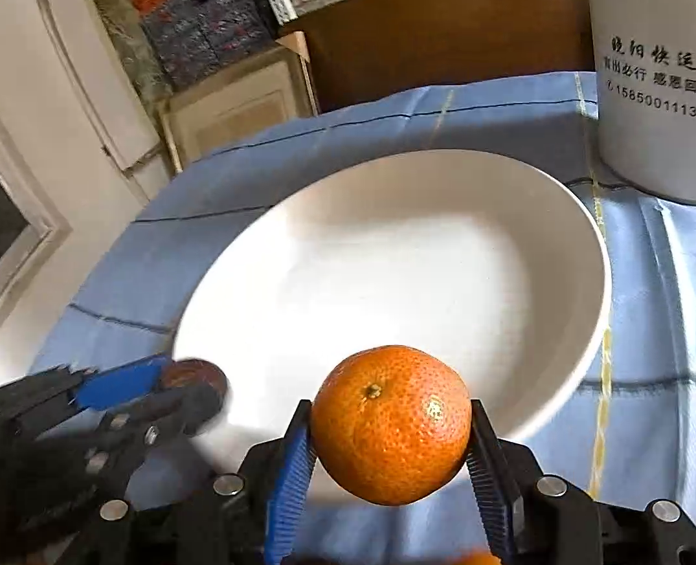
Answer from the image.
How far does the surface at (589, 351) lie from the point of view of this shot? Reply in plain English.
The depth at the surface at (589, 351) is 13.3 cm.

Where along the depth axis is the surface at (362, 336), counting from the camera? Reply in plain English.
The image puts the surface at (362, 336) at a depth of 22.7 cm.

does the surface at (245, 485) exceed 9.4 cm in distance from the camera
nope

